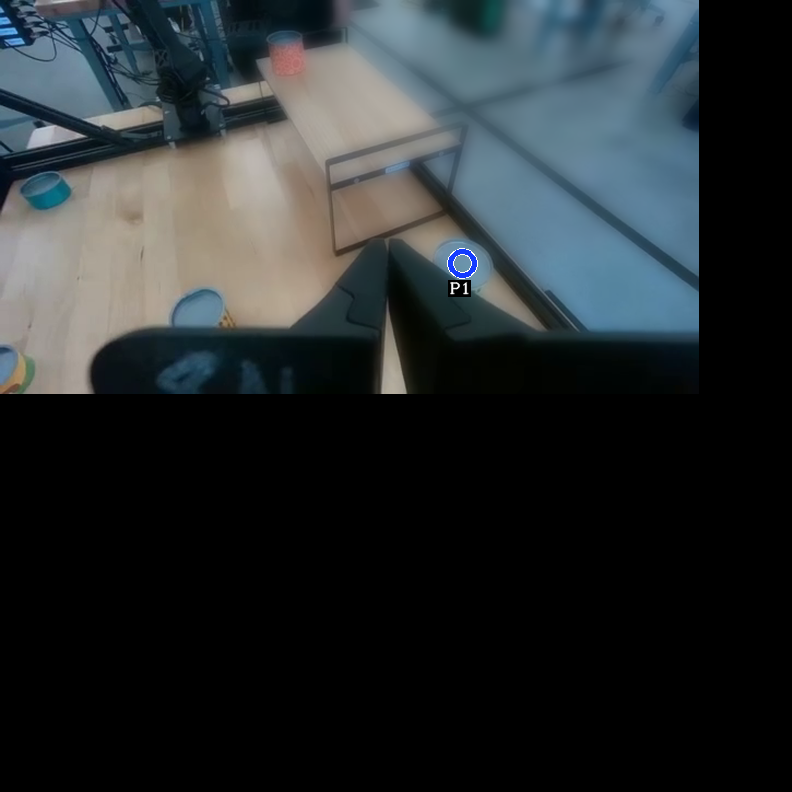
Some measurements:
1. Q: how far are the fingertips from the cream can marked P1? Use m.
0.334
